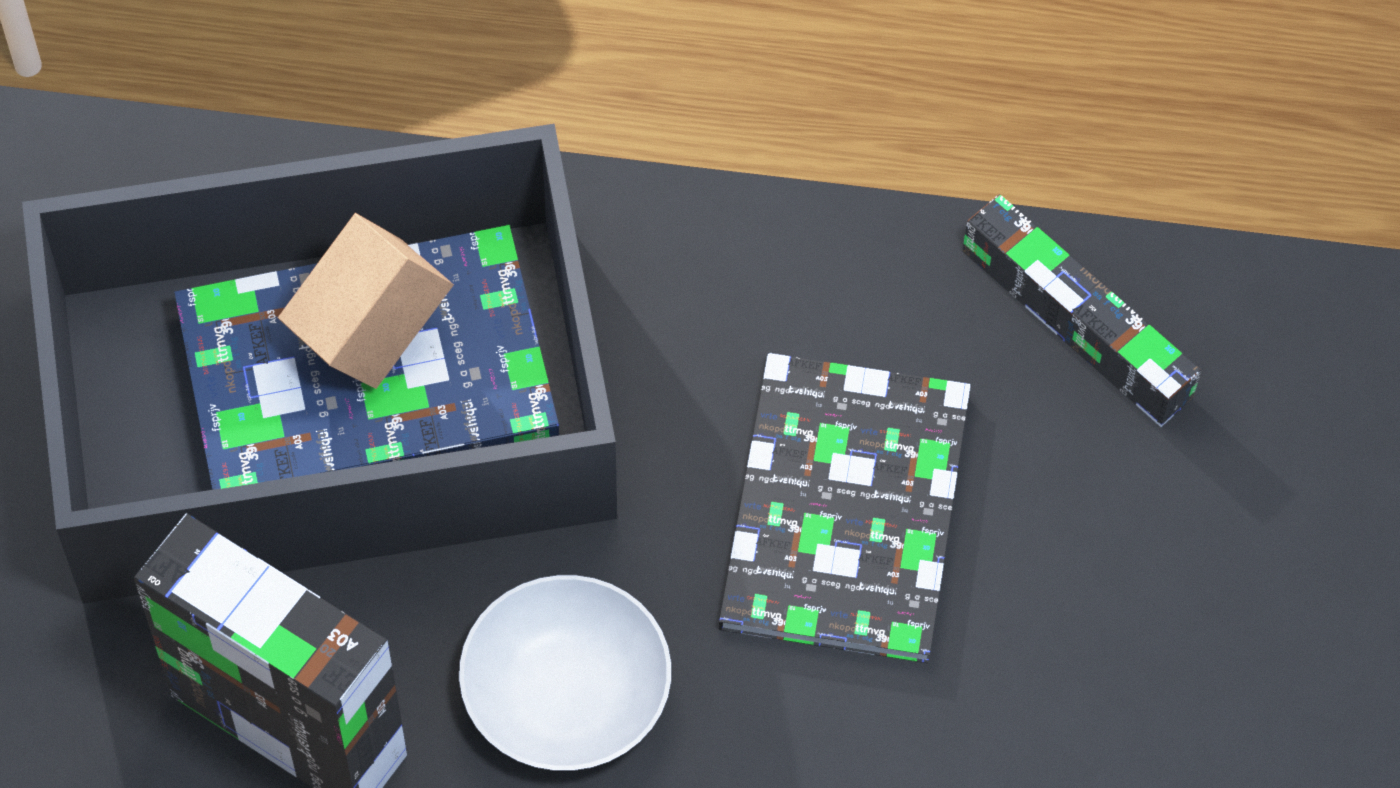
What's the distance between the box @ (1081, 310) and the book @ (343, 418) in meters? Tell me briefly.

Roughly 0.53 meters in a straight line.

Range to the box @ (1081, 310) in meters? Tell me briefly.

Somewhere near 2.46 meters.

If I'm looking through this camera, how far away is the book @ (343, 418) in meters? Tell me briefly.

Roughly 2.42 meters.

distance camera the spot at (415, 630)
Give it in meters. Tell me briefly.

Its depth is about 2.38 meters.

what's the real distance the spot at (381, 397) to the spot at (1385, 629)
Give it in meters. Tell me briefly.

~0.73 meters

Is the spot at (381, 397) more distant from the camera than 4 meters? (yes/no)

no

What distance separates the spot at (1277, 626) from the camera in meters? Tell me briefly.

Somewhere near 2.39 meters.

